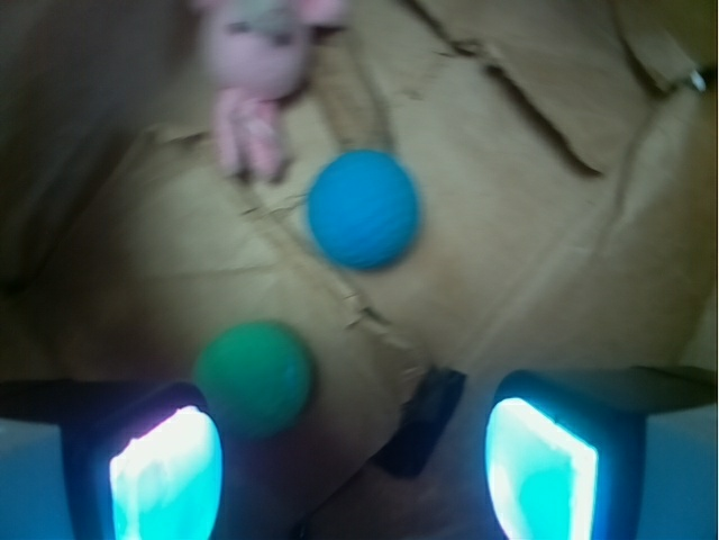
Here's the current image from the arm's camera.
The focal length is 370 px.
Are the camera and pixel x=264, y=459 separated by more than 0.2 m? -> no
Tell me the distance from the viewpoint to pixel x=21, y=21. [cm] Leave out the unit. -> 9.7
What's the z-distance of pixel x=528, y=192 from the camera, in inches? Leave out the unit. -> 5.6
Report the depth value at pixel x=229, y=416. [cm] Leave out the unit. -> 11.0
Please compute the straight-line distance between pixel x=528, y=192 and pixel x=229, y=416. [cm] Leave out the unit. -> 13.4
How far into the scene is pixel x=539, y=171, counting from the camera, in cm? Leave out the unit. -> 14.1
